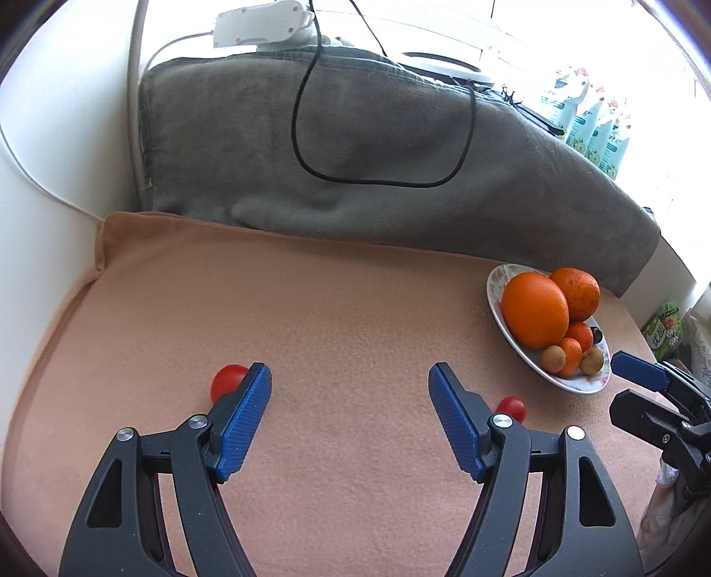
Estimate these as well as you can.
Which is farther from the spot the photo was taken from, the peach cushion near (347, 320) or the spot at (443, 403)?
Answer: the peach cushion near (347, 320)
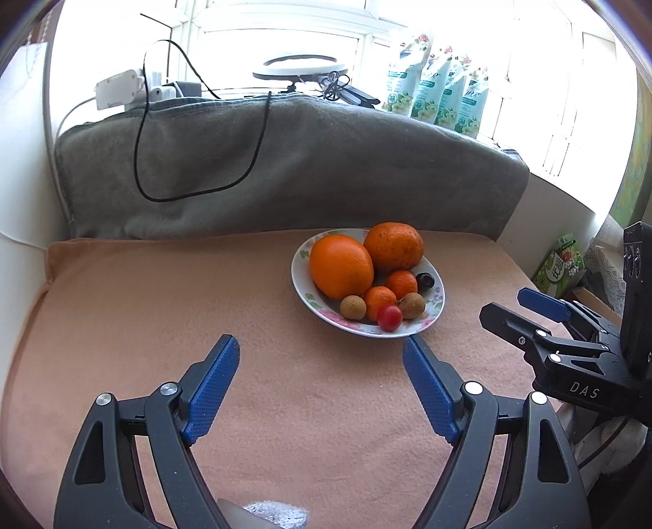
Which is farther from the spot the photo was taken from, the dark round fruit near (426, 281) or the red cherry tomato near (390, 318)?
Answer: the dark round fruit
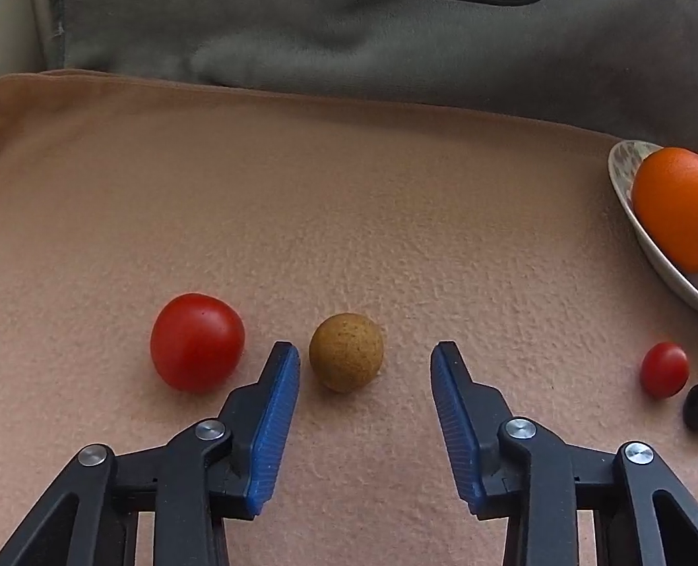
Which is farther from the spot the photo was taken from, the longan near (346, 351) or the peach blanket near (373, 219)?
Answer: the peach blanket
